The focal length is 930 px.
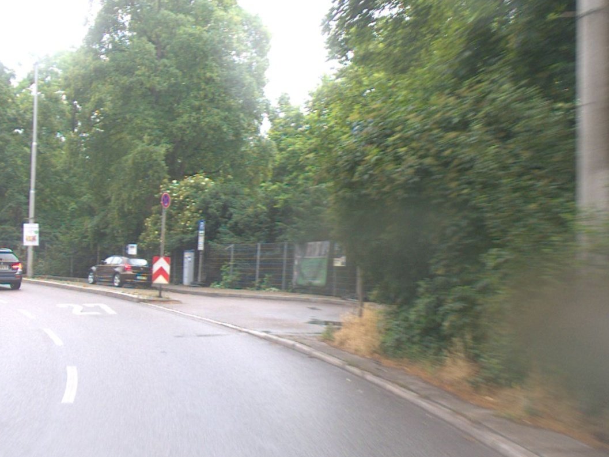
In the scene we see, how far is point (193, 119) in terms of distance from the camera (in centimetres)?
4870

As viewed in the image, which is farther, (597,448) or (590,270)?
(590,270)

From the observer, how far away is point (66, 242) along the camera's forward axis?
58284mm

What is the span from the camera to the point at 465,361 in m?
10.8

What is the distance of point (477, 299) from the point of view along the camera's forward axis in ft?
37.3

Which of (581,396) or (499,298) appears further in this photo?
(499,298)

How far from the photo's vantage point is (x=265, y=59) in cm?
5816

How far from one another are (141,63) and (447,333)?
3943 centimetres

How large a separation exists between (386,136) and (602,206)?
5661 millimetres

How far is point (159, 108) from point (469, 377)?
138ft

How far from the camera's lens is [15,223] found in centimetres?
6214

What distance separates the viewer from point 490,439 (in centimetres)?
757

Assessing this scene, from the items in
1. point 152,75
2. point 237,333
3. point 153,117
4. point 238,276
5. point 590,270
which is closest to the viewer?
point 590,270

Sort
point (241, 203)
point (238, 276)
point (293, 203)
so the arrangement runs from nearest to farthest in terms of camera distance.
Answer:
1. point (293, 203)
2. point (238, 276)
3. point (241, 203)

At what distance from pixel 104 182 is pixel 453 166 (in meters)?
42.1

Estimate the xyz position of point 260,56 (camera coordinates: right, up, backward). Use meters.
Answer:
(-2.63, 9.73, -55.47)

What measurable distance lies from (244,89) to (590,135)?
43.4 meters

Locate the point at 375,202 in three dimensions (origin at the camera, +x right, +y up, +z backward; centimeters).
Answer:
(100, 35, -1320)

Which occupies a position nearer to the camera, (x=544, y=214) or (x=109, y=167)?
(x=544, y=214)

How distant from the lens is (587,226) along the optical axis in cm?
711

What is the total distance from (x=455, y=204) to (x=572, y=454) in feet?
17.9

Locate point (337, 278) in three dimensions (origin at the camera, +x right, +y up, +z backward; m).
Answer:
(1.18, -1.67, -32.80)

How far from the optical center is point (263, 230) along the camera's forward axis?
40.7 m
